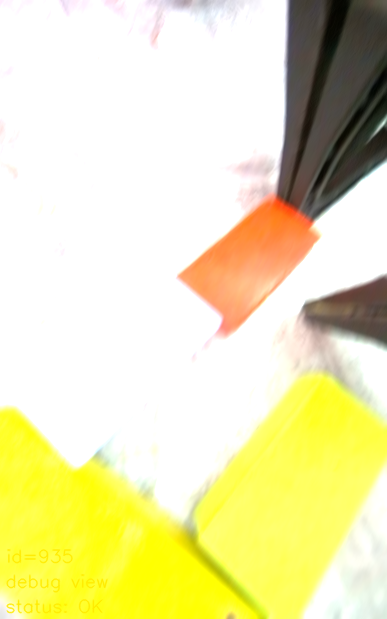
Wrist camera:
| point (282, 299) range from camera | 3.9 in |
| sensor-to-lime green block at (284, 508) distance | 2.4 in |
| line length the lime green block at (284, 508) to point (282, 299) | 2.9 in |
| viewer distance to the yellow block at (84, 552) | 2.2 in |
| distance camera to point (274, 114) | 5.6 in |
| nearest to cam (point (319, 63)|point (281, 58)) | point (319, 63) |
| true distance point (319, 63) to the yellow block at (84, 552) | 6.1 in |
